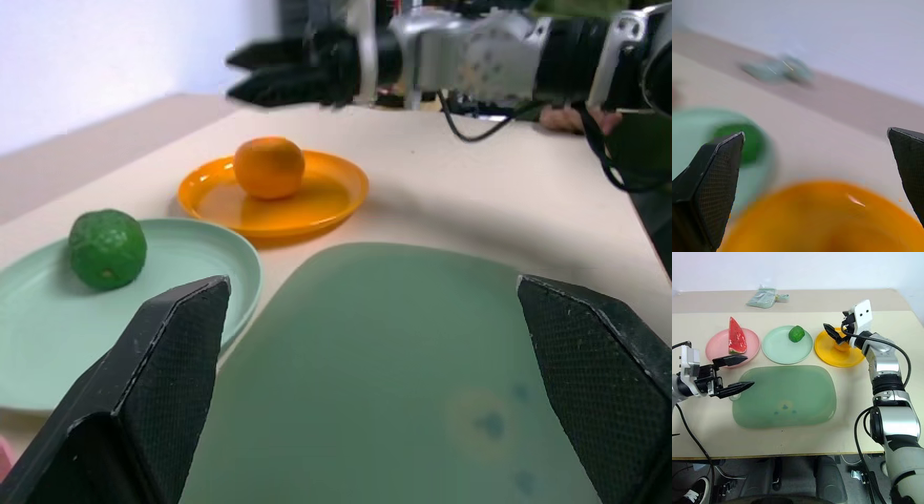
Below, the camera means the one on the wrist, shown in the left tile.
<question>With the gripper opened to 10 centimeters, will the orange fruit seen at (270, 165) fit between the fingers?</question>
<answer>yes</answer>
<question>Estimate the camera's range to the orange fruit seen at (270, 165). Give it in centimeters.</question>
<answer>around 40.7 centimeters</answer>
